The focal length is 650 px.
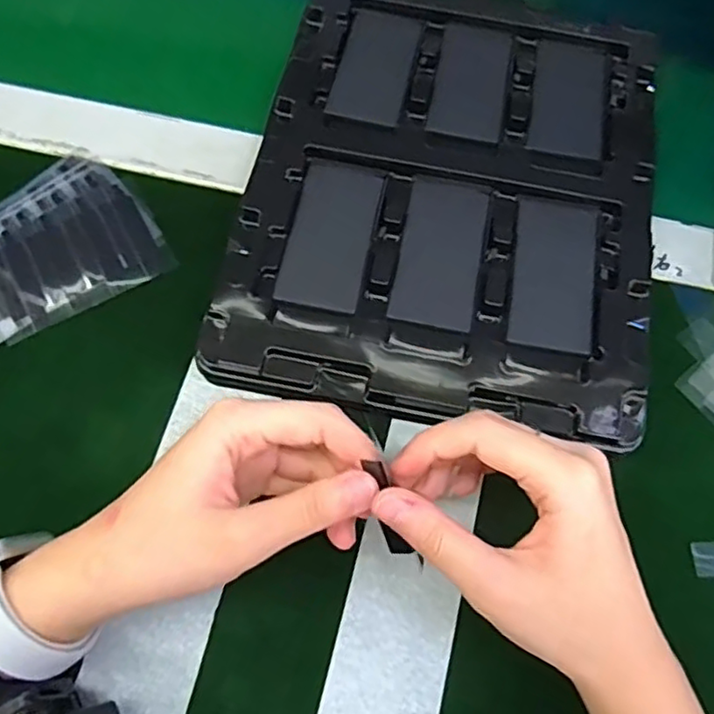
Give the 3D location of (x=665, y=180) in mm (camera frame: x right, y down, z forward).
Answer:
(232, -133, 471)

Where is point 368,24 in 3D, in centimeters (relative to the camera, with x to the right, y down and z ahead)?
(0.8, -21.3, 40.4)

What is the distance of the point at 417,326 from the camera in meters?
0.334

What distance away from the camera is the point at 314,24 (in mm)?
405

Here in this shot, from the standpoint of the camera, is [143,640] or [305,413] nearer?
[305,413]

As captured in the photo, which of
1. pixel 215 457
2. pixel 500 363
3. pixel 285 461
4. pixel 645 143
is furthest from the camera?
pixel 645 143

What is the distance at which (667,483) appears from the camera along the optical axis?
0.330m

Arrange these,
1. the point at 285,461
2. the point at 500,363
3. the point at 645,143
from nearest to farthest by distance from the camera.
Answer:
1. the point at 285,461
2. the point at 500,363
3. the point at 645,143

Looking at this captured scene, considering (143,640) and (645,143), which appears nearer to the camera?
(143,640)

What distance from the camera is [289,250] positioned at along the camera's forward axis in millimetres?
347

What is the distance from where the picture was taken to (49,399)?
34.9 centimetres

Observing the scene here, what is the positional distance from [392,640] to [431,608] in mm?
23

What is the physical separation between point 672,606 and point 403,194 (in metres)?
0.250

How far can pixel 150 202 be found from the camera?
387mm

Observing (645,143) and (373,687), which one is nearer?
(373,687)

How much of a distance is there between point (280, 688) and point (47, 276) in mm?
246

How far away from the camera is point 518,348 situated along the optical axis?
0.328 metres

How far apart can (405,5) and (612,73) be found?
0.456 feet

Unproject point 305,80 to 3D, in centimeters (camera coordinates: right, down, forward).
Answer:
(-3.1, -16.7, 38.5)

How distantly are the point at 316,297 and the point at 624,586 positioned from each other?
0.632 feet

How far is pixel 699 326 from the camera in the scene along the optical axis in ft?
1.157

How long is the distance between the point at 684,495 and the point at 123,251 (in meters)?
0.329

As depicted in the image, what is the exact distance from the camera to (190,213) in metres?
0.382
